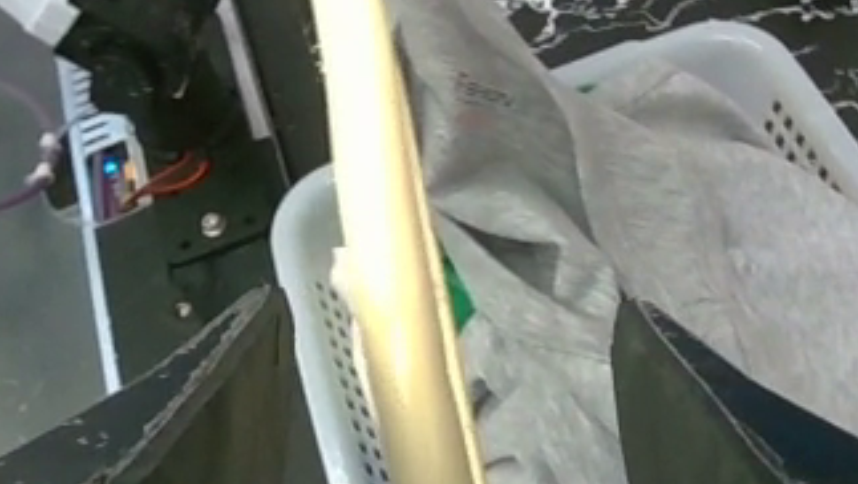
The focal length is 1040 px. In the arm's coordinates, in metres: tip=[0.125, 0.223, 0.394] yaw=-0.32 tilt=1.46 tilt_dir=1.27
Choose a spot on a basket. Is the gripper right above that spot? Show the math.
Basket: at (737, 59)
Going straight down, the gripper lands at: (441, 314)
Gap right in the image ≈ 0.095 m
Gap up in the image ≈ 0.264 m
Image right, in the arm's axes = (cos(yaw), sin(yaw)) = (cos(-0.32), sin(-0.32)) = (0.949, -0.315)
Image up, in the arm's axes = (-sin(yaw), cos(yaw)) = (0.315, 0.949)
Move = gap right · image right + gap up · image up = 0.095 · (0.949, -0.315) + 0.264 · (0.315, 0.949) = (0.173, 0.221) m
Goal = tip + move = (0.125, 0.223) + (0.173, 0.221) = (0.298, 0.444) m
Distance to move = √(0.173² + 0.221²) = 0.281 m
Lined up (within 0.02 m)? 0.281 ≥ 0.02, so no
